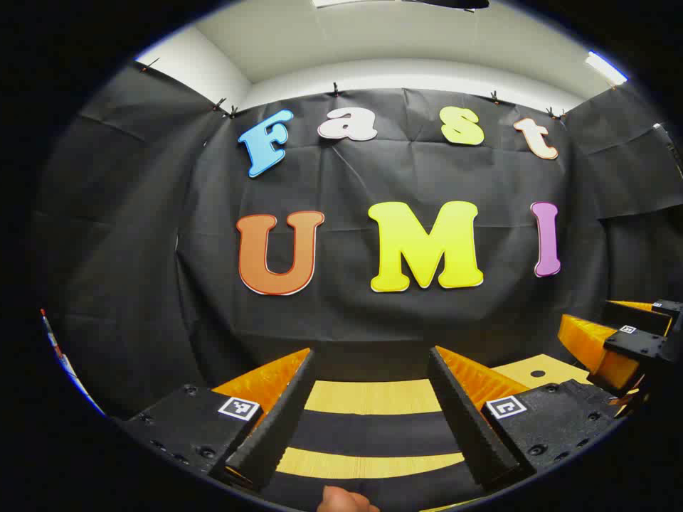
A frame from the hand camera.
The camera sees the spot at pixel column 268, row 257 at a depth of 616 mm.
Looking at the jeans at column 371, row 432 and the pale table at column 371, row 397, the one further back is the pale table.
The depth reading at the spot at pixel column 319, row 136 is 629 mm.
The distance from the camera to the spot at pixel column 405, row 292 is 542 mm.
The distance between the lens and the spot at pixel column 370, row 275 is 561 mm.
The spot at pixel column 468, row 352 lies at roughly 519 mm from the camera.
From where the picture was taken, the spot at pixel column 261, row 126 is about 669 mm away.
